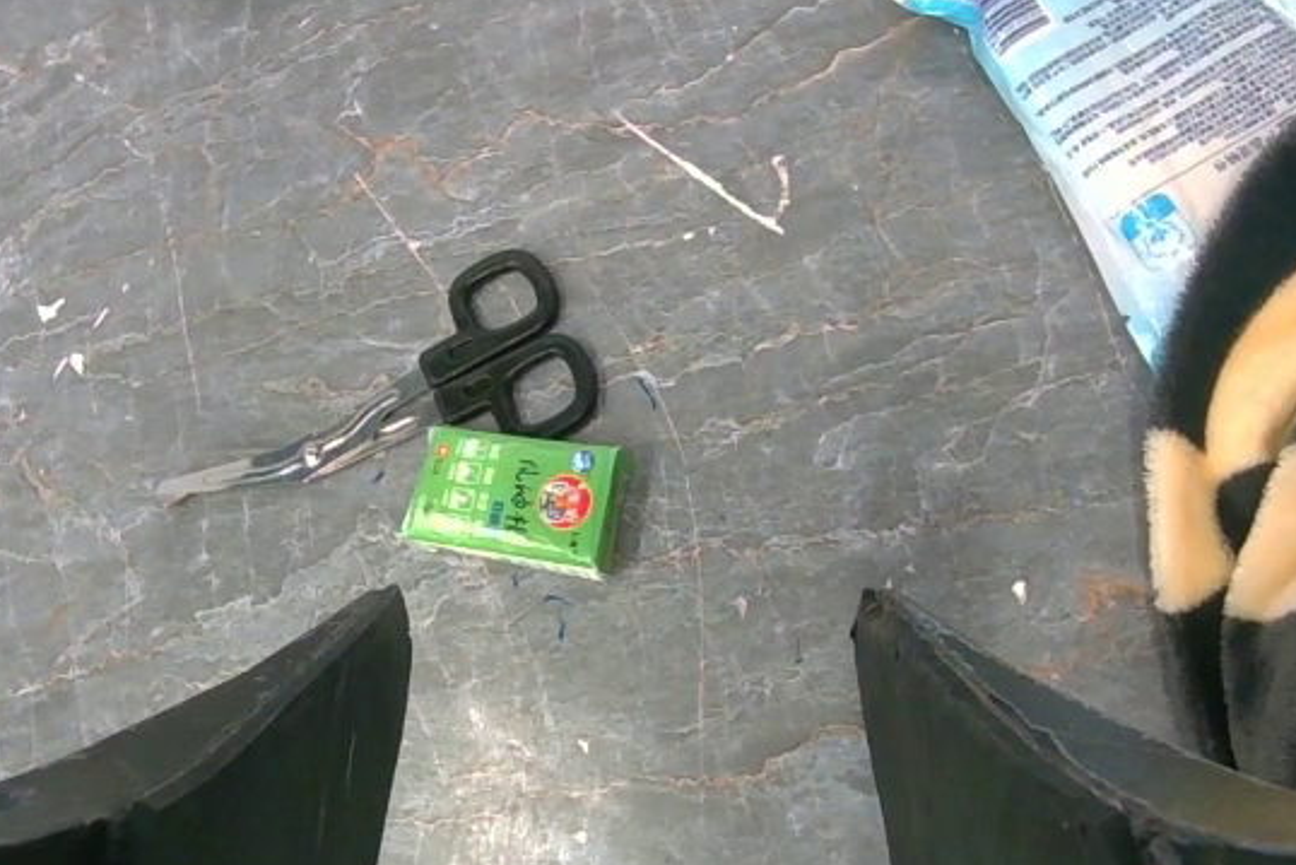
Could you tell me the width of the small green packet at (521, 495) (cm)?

Roughly 3.4 cm.

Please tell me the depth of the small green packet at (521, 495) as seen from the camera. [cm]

Roughly 28.5 cm.

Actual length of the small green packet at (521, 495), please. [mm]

Roughly 58 mm.

